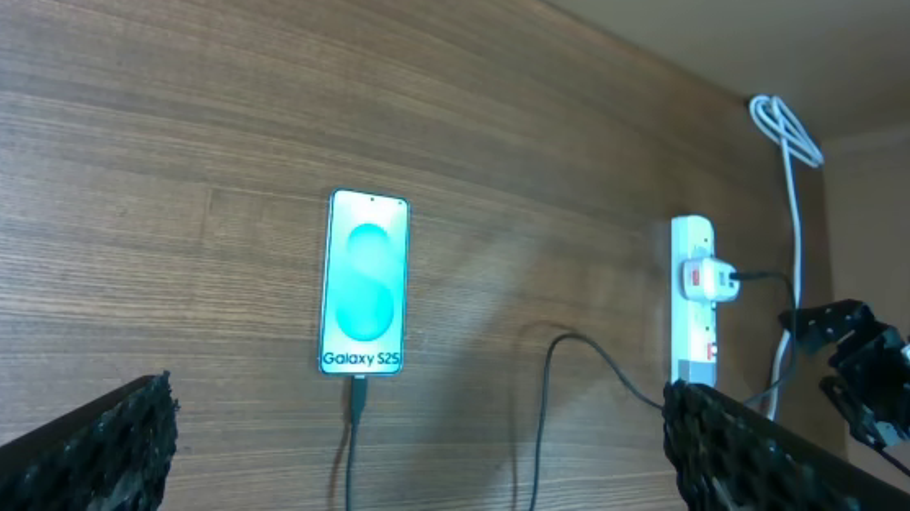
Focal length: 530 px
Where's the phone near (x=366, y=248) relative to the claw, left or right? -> left
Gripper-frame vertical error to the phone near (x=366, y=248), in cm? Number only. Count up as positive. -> -14.1
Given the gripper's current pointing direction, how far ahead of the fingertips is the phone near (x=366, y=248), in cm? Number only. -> 30.8
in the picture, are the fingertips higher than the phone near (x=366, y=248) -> no
